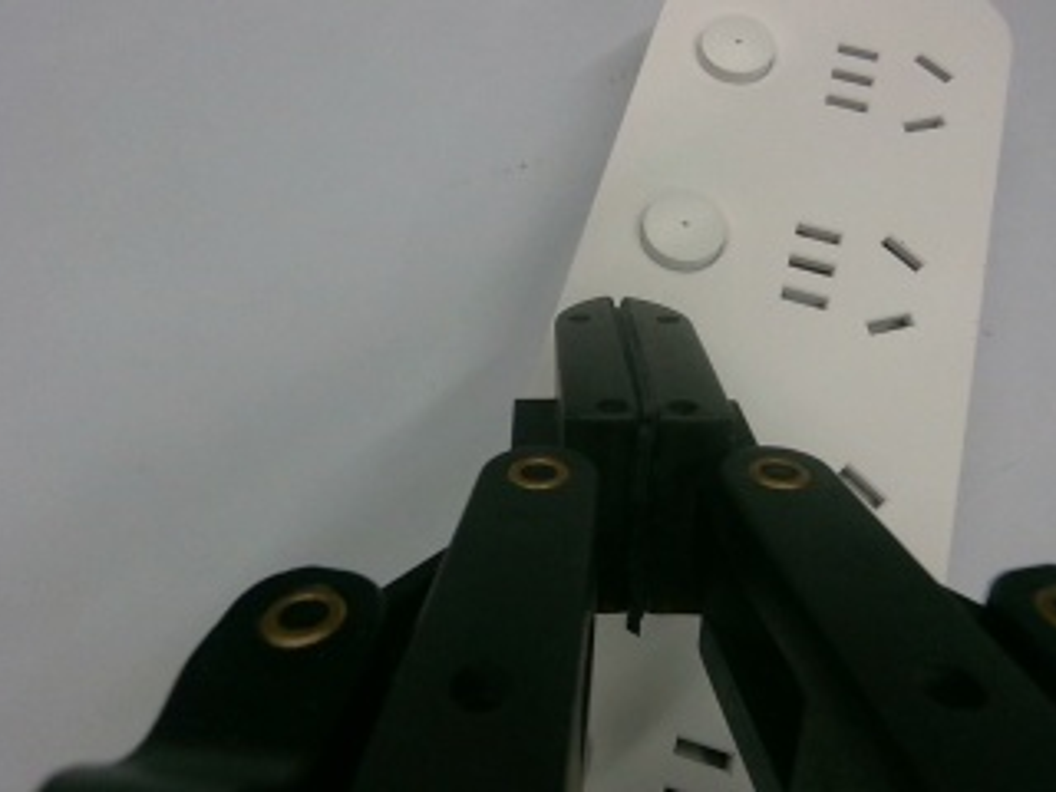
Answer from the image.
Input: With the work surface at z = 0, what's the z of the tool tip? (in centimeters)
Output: about 3.8 cm
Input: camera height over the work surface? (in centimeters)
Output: about 13.7 cm
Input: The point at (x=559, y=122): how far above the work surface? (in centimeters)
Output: about 0.0 cm
